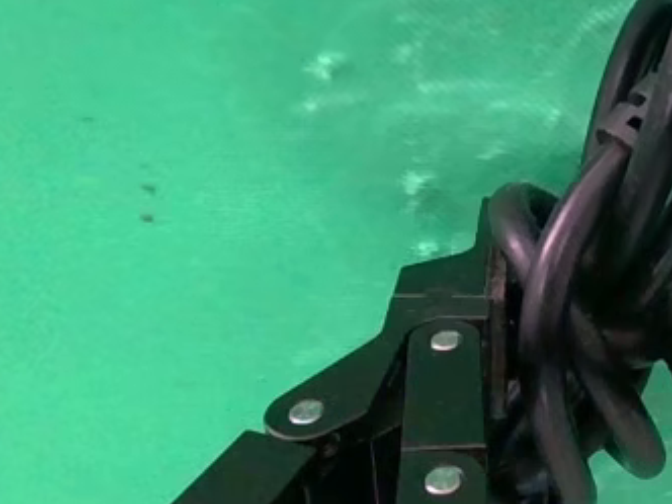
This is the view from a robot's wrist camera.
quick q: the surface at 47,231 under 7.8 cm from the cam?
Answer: no
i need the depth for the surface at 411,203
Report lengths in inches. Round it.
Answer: ~6 in
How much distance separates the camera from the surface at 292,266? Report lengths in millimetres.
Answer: ~174 mm
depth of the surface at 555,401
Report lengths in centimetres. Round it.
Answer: ~13 cm
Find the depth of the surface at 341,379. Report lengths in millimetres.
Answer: ~118 mm
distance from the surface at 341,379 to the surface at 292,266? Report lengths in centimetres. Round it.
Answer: ~6 cm
